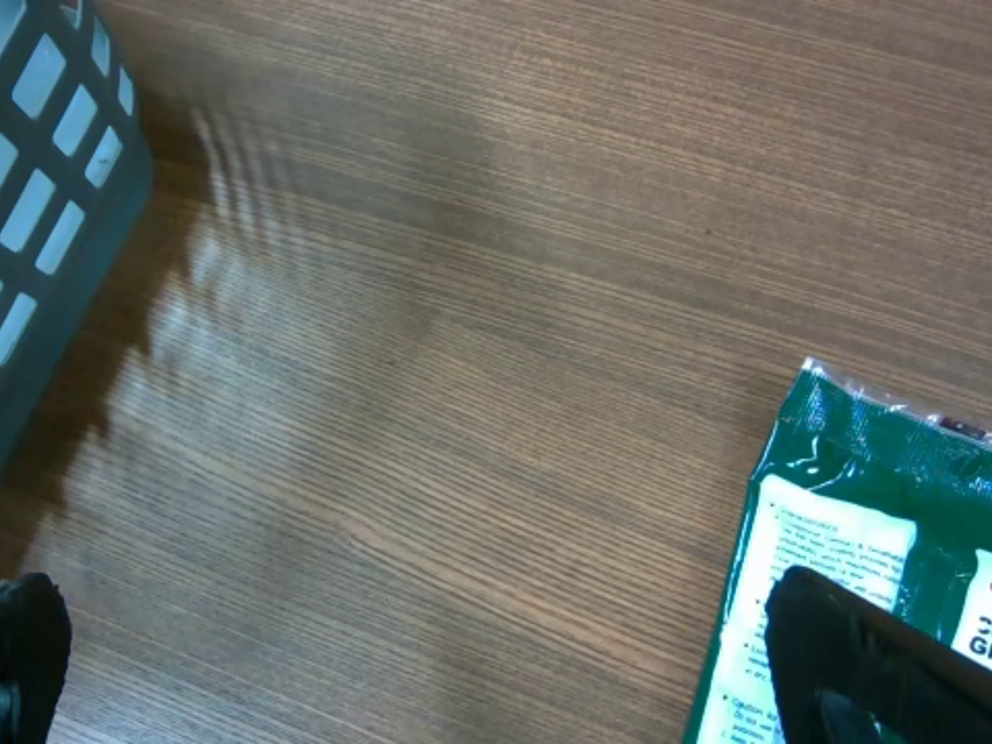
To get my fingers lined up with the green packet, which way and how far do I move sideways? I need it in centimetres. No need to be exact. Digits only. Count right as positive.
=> 17
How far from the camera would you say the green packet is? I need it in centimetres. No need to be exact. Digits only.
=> 23
